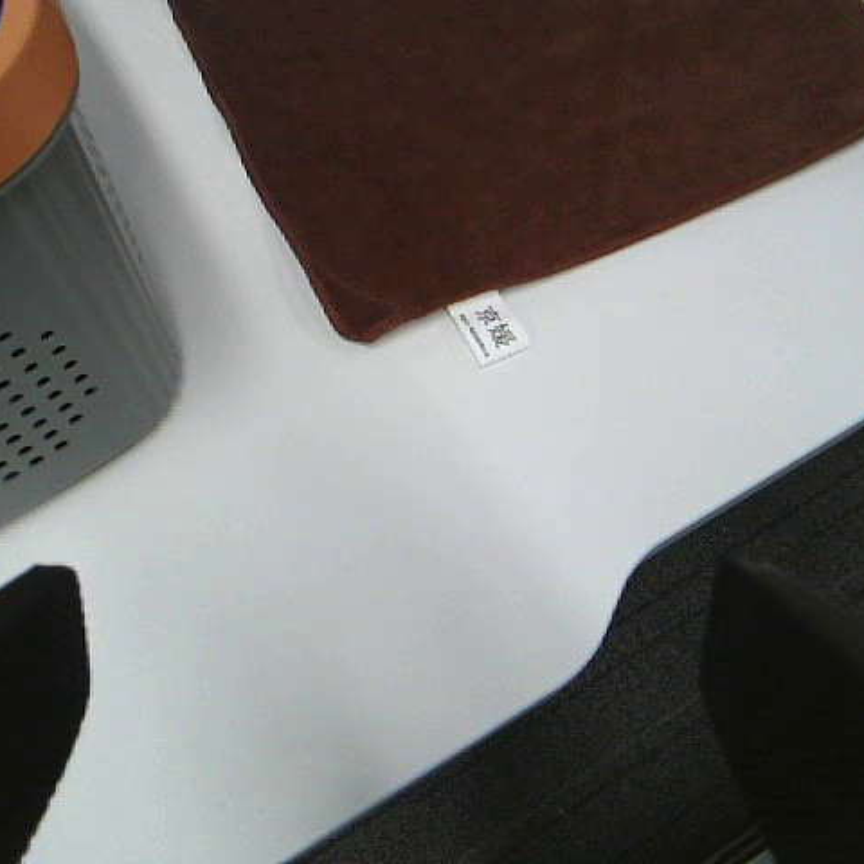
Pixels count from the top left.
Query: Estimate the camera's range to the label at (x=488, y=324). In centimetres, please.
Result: around 39.9 centimetres
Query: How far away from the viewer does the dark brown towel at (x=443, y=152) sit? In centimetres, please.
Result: around 45.1 centimetres
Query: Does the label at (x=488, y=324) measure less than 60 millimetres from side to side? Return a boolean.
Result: true
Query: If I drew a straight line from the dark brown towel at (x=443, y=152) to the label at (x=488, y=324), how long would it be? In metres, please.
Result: around 0.106 metres
